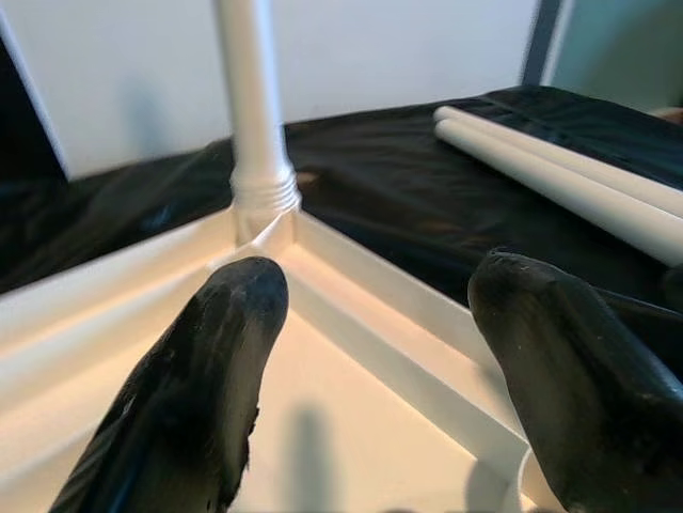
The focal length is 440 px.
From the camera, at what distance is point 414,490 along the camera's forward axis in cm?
20.1

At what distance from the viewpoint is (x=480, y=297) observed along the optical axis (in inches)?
3.81

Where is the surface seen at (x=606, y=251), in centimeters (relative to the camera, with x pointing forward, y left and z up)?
(37.1, -22.6, 0.4)

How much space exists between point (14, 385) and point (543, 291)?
0.263m

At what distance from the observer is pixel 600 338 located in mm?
63

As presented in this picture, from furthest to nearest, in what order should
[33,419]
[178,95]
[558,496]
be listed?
[178,95] > [33,419] > [558,496]

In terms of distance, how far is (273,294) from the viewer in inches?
3.57

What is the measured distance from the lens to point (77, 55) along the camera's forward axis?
16.58 inches

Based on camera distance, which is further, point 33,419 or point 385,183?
point 385,183

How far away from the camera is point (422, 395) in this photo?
23.1cm

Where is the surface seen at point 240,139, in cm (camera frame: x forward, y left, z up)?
(28.6, 7.1, 7.8)

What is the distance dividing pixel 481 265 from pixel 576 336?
34 millimetres

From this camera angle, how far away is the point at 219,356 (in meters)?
0.064

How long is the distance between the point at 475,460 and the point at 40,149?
48.5 centimetres

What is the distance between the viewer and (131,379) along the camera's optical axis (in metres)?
0.061

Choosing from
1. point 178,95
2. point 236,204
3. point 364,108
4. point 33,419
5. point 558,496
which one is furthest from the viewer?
point 364,108

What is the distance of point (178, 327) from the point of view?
6.7cm

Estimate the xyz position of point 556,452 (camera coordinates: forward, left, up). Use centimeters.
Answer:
(7.1, -3.5, -3.2)

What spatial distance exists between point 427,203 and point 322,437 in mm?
290

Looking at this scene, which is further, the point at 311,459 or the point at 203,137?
the point at 203,137

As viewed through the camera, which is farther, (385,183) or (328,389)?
(385,183)

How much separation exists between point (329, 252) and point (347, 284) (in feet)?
0.091
